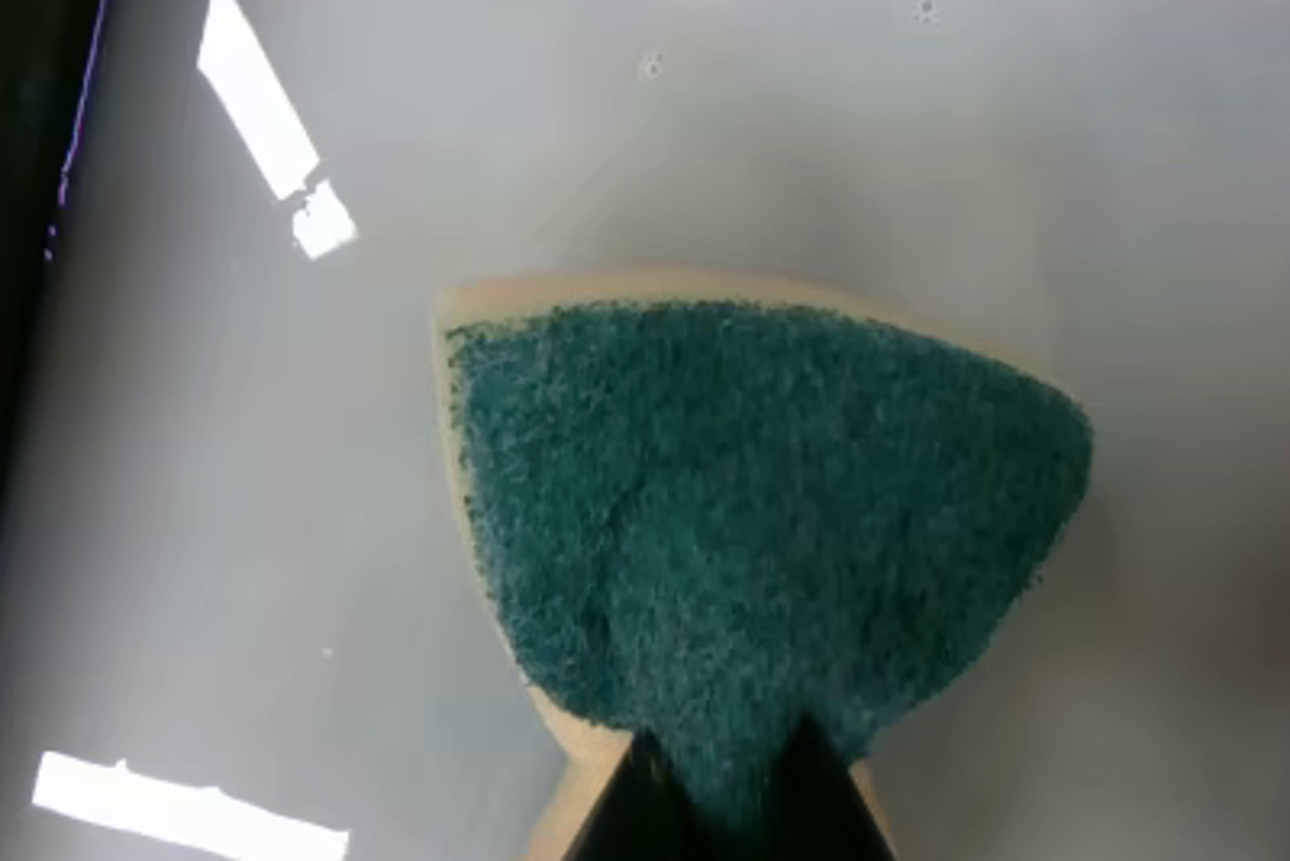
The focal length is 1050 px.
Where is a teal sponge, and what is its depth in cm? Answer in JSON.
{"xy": [775, 482], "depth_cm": 9.3}
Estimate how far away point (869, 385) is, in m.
0.095
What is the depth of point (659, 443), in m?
0.093
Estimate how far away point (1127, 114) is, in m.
0.123
